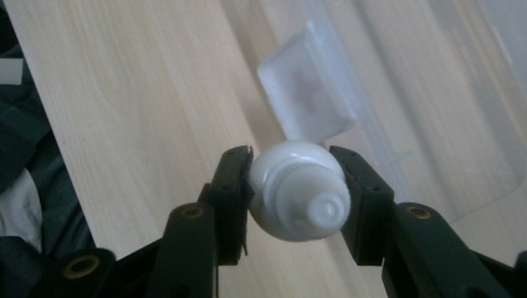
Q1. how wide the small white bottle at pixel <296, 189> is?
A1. 2.8 cm

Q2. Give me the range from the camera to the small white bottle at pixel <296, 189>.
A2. 7.2 cm

